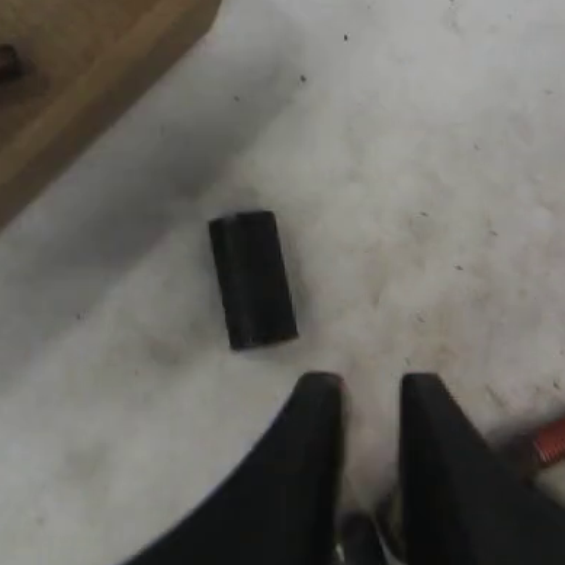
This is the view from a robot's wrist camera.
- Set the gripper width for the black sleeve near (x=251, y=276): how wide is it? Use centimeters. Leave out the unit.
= 1.9
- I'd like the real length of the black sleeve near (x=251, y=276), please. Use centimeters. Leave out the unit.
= 3.8
